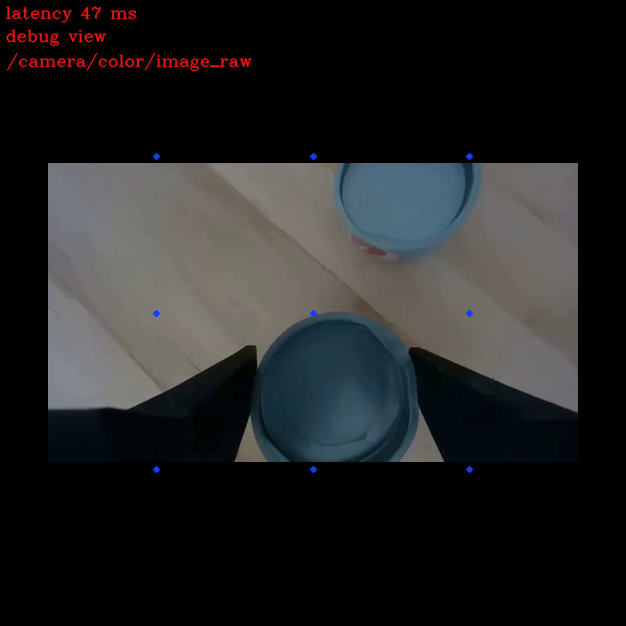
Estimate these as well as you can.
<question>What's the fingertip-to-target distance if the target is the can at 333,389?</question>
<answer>roughly 0.011 metres</answer>
